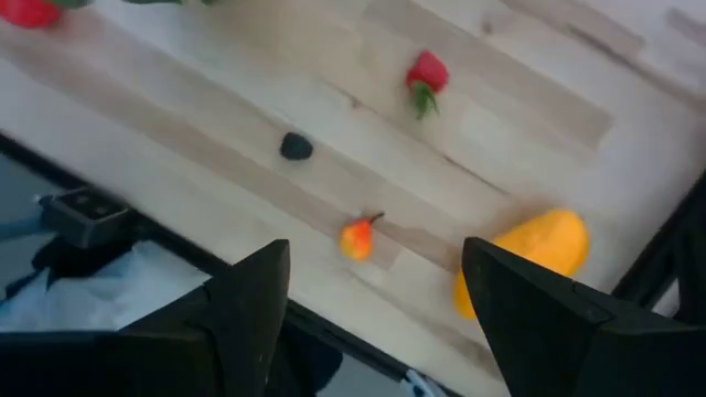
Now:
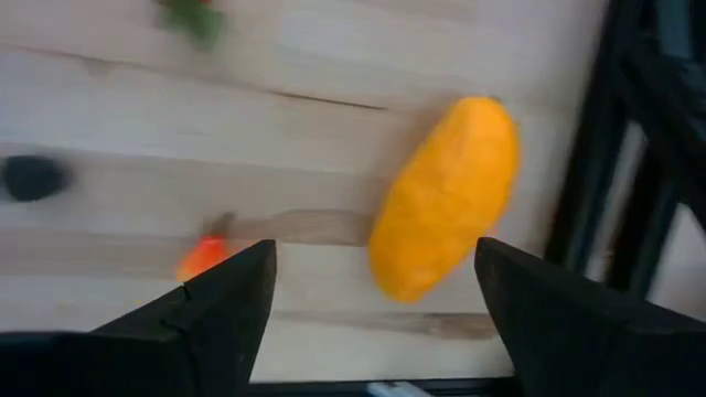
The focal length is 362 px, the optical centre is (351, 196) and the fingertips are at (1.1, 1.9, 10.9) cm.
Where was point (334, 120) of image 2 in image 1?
[470, 187]
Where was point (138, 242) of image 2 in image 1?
[323, 206]
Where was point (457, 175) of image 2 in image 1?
[538, 251]
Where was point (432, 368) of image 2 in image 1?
[458, 382]
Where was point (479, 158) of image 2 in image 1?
[556, 248]
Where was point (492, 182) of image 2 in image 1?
[558, 266]
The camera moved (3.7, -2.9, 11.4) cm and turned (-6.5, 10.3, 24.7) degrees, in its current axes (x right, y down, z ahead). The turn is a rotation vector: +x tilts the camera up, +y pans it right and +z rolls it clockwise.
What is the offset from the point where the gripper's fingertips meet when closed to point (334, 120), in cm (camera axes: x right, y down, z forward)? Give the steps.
In image 1: (470, 187)
Lens distortion: small
With the camera's turn undone = (470, 187) rotated by (6.5, -10.3, -24.7) degrees = (382, 114)
Parallax in x = 382 - 334 = 48 px
Pixels from centre = 382 - 351 = 31 px
Depth = (focal length * move right - pixels from centre * move ahead) / parallax = (362 * 3.7 - 31 * 11.4) / 48 = (1339.4 - 353.4) / 48 = 986 / 48 = 20.5 cm
Right of the camera = (x - centre x) * depth / focal length = (334 - 351) * 20.5 / 362 = -1.0 cm
Down from the camera = (y - centre y) * depth / focal length = (120 - 196) * 20.5 / 362 = -4.3 cm
From the fingertips = (right, down, depth) - fingertips = (-1.0, -4.3, 20.5) - (1.1, 1.9, 10.9) = (-2.1, -6.2, 9.6) cm
Would closing now pinch that exact spot? no
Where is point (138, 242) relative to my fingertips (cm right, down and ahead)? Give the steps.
In image 1: (323, 206)
Lens distortion: small
With the camera's turn undone = (323, 206) rotated by (6.5, -10.3, -24.7) degrees = (256, 191)
Parallax in x = 256 - 138 = 118 px
Pixels from centre = 256 - 351 = -95 px
Depth = (focal length * move right - pixels from centre * move ahead) / parallax = (362 * 3.7 - (-95) * 11.4) / 118 = (1339.4 - (-1083)) / 118 = 2422.4 / 118 = 20.5 cm
Right of the camera = (x - centre x) * depth / focal length = (138 - 351) * 20.5 / 362 = -12.1 cm
Down from the camera = (y - centre y) * depth / focal length = (242 - 196) * 20.5 / 362 = 2.6 cm
From the fingertips = (right, down, depth) - fingertips = (-12.1, 2.6, 20.5) - (1.1, 1.9, 10.9) = (-13.2, 0.7, 9.6) cm
Would closing now pinch that exact spot? no
